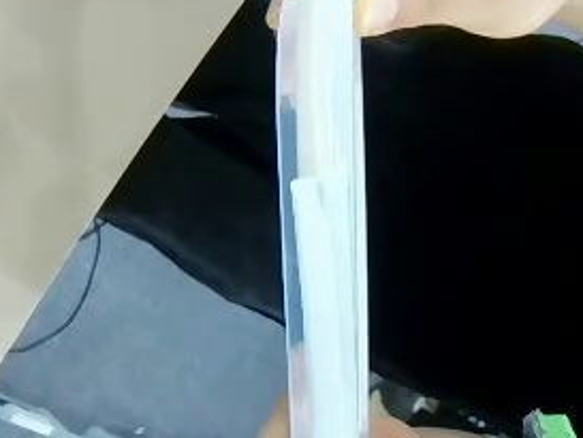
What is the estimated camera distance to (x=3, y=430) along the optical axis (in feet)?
4.973

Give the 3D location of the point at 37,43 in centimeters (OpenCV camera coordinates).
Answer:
(-16.8, -11.8, 49.0)

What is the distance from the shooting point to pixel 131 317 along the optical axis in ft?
5.755

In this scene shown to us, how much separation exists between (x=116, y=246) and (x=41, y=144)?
1186mm

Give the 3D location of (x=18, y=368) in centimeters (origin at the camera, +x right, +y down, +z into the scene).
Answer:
(-59.3, 31.9, 159.5)

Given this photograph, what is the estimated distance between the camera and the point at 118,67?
537 millimetres

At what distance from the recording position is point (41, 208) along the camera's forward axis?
531 mm

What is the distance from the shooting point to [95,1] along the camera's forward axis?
20.01 inches

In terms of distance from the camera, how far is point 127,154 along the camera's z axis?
0.563 metres

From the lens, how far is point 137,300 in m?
1.753

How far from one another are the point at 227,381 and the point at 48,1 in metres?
1.620

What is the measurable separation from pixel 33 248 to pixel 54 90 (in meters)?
0.114

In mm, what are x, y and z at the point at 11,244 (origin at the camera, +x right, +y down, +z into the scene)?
(-196, 17, 523)

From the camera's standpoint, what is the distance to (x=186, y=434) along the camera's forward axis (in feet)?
6.468

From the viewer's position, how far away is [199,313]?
188.0 centimetres
